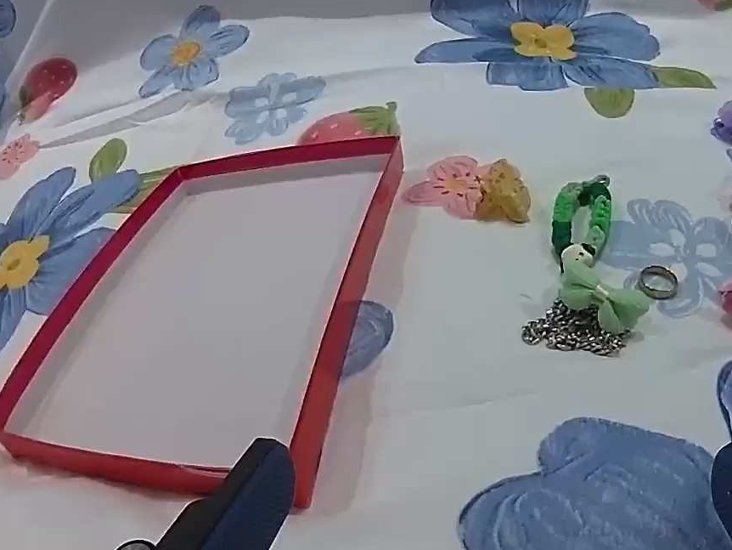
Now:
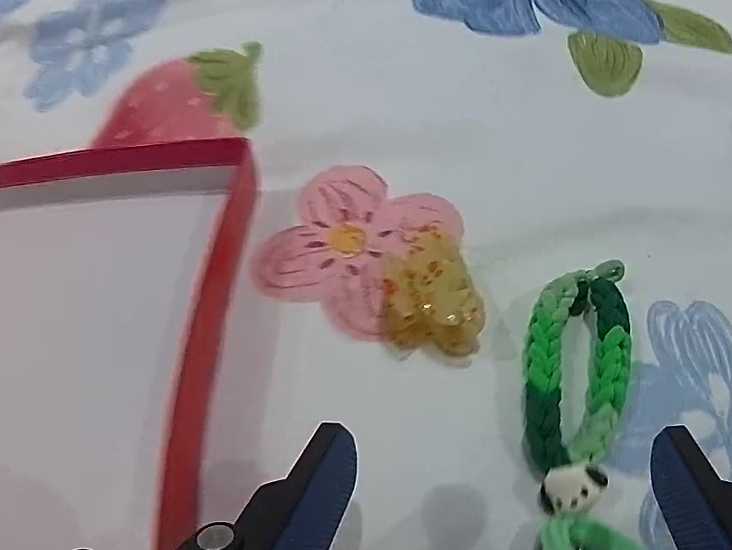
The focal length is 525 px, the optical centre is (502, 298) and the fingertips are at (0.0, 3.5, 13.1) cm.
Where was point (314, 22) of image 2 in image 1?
[427, 90]
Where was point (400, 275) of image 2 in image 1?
[486, 190]
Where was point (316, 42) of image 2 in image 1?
[430, 100]
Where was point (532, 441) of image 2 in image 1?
[555, 244]
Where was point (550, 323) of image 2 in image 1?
[565, 198]
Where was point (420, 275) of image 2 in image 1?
[495, 180]
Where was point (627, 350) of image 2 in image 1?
[607, 205]
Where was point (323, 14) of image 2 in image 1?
[432, 87]
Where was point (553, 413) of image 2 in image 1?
[566, 231]
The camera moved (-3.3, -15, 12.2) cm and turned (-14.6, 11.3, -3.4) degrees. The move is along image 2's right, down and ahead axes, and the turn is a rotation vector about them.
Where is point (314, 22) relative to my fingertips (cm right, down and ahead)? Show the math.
Same point in image 1: (427, 90)
Lens distortion: too large to triangulate
Depth by eye: about 25.6 cm
Right of the camera: about -10.7 cm
Down from the camera: about -15.7 cm
Offset = (right, down, depth) - fingertips = (-10.7, -15.7, 25.6) - (0.0, 3.5, 13.1) = (-10.7, -19.2, 12.5) cm
Would the fingertips close on that exact spot? no
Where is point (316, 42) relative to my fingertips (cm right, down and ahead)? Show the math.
Same point in image 1: (430, 100)
Lens distortion: too large to triangulate
Depth by eye: about 24.8 cm
Right of the camera: about -10.1 cm
Down from the camera: about -13.9 cm
Offset = (right, down, depth) - fingertips = (-10.1, -13.9, 24.8) - (0.0, 3.5, 13.1) = (-10.1, -17.4, 11.7) cm
Would the fingertips close on that exact spot? no
